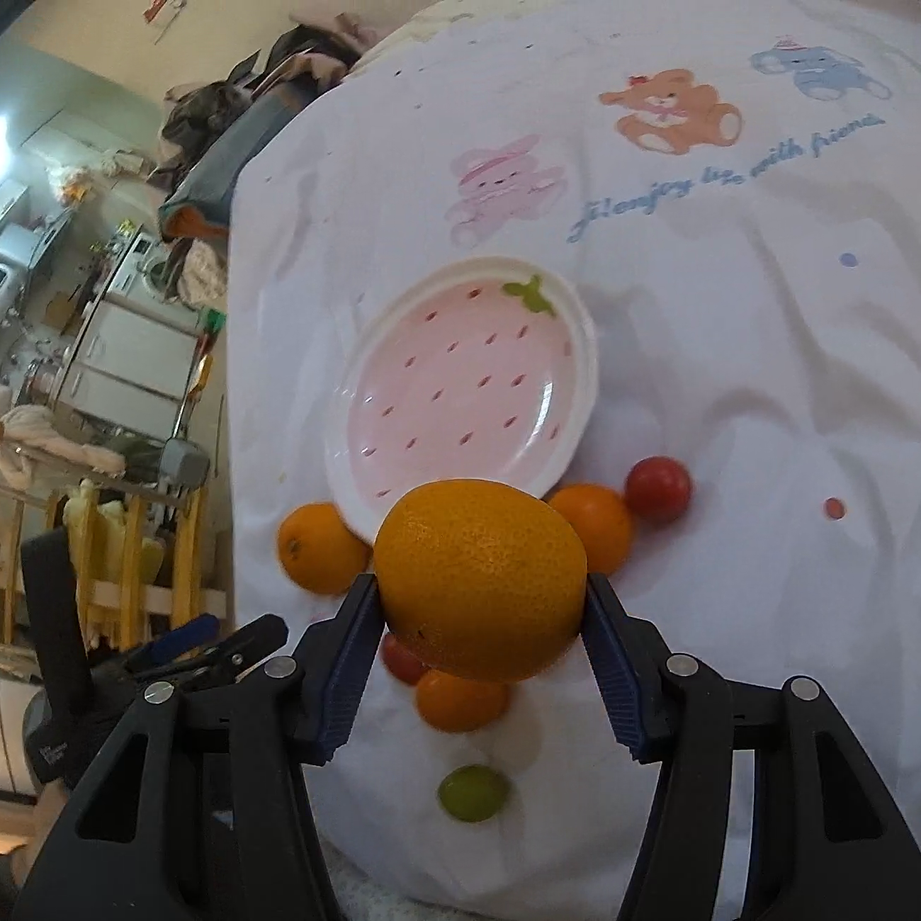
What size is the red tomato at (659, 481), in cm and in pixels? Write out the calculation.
Physical span ≈ 3.0 cm
Edge pixels: (649, 525), (666, 456)
Span in the image = √((666 - 649)² + (525 - 456)²) = 71 px
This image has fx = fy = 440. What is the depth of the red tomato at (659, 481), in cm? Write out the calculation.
Distance from the camera = focal length · physical span / span in the image = 440 · 3.0 / 71 = 18.6 cm
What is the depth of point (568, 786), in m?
0.155
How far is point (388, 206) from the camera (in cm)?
38.6
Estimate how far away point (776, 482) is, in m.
0.155
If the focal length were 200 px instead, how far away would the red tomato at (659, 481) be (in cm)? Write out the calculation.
Distance from the camera = focal length · physical span / span in the image = 200 · 3.0 / 71 = 8.5 cm
